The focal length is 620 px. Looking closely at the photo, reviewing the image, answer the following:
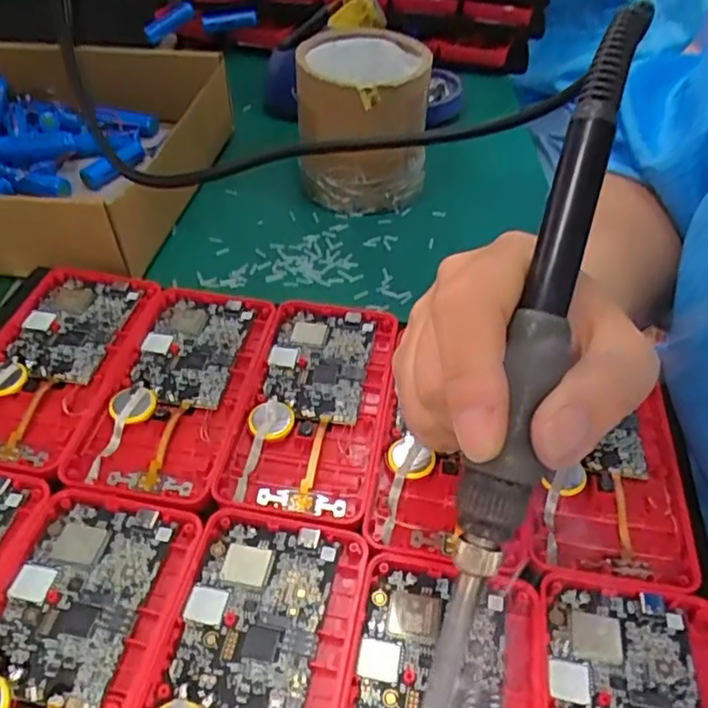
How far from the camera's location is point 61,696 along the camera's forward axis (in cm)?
19.6

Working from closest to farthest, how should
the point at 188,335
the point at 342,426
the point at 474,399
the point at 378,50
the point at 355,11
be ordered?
the point at 474,399 < the point at 342,426 < the point at 188,335 < the point at 378,50 < the point at 355,11

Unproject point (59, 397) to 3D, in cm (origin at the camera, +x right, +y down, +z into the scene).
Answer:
(-13.4, 2.0, 28.3)

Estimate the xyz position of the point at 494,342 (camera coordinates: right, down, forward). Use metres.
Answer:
(0.036, -0.003, 0.161)

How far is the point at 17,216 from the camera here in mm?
331

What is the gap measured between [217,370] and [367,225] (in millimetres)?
168

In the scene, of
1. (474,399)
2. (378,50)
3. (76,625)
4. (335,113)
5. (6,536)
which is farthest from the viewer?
(378,50)

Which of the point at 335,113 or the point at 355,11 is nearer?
the point at 335,113

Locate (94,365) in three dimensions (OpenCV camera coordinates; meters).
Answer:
(-0.122, 0.005, 0.292)

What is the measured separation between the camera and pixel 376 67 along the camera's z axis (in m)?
0.421

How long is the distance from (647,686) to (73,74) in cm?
60.5

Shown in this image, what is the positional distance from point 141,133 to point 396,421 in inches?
13.43

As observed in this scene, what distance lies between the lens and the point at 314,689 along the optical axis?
0.199 metres

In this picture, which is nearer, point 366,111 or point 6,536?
point 6,536

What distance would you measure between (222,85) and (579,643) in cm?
41.7

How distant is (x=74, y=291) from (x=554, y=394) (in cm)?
26.6

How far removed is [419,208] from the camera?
1.387ft

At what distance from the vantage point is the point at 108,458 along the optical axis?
261 millimetres

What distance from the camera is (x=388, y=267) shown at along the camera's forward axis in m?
0.386

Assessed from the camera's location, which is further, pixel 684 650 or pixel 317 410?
pixel 317 410

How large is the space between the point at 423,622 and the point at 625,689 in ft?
0.222

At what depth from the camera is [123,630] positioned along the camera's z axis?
0.210 meters

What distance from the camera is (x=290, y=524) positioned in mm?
237
